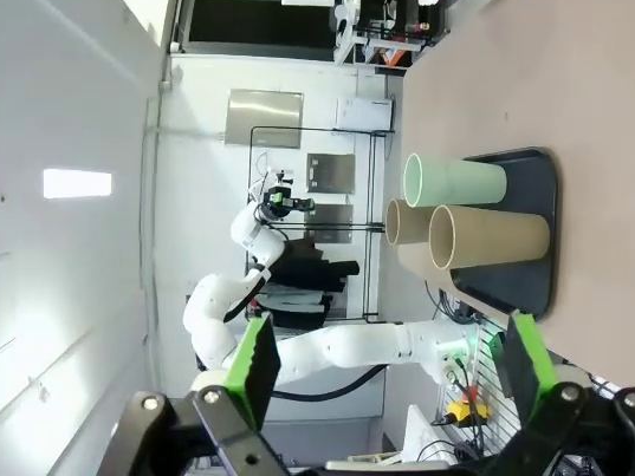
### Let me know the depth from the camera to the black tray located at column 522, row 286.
Approx. 62.9 cm

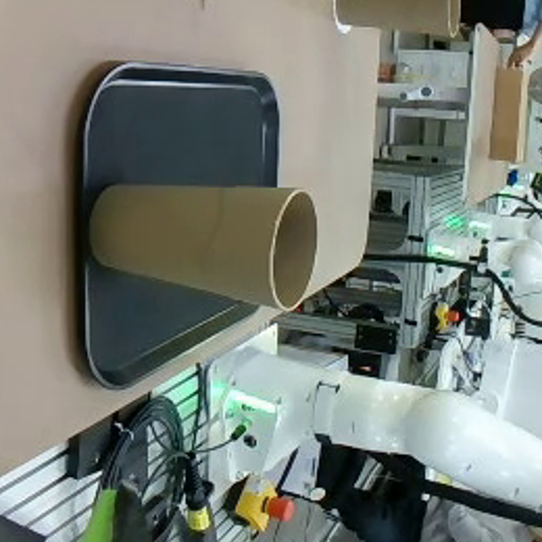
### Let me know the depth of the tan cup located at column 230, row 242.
Approx. 50.1 cm

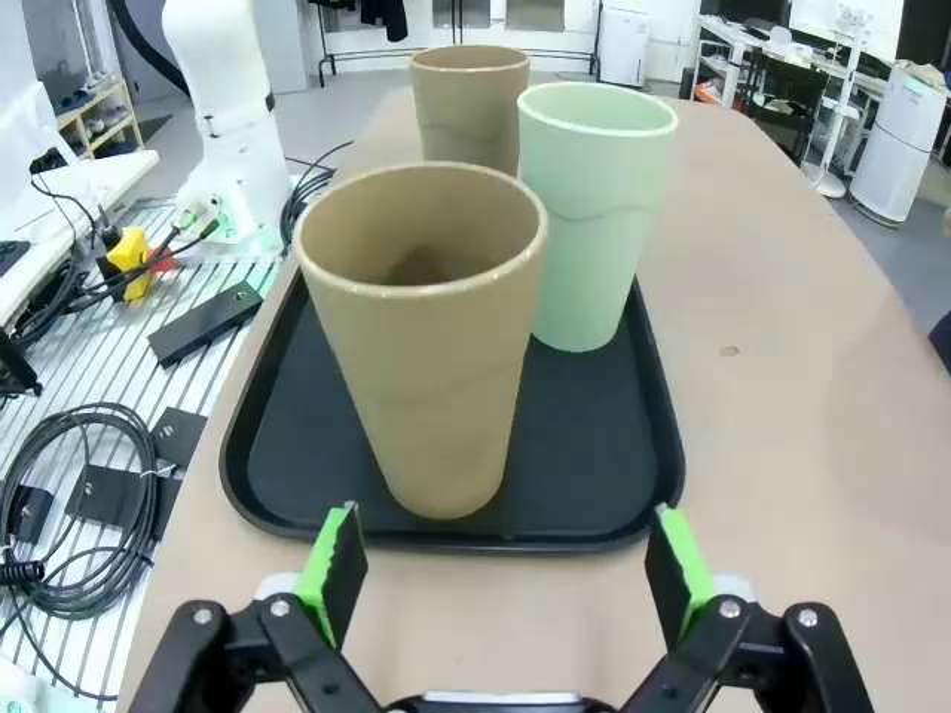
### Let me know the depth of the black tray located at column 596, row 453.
Approx. 29.7 cm

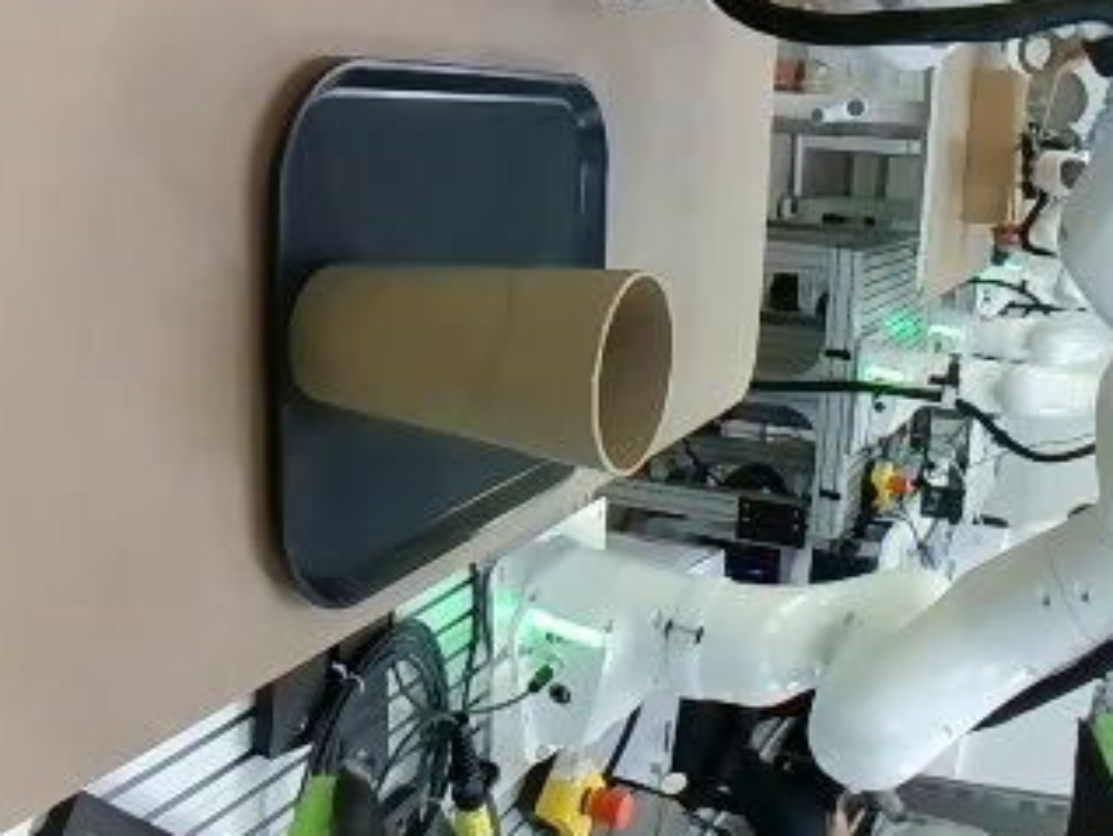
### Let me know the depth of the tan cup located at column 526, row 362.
Approx. 50.1 cm

